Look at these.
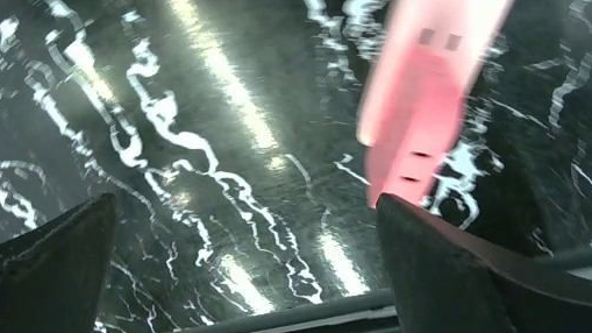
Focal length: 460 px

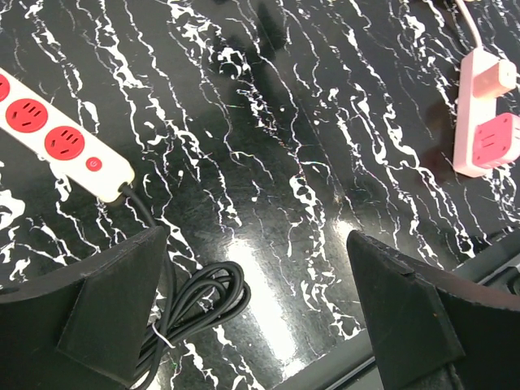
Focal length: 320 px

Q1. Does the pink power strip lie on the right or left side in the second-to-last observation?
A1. right

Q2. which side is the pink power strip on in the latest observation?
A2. right

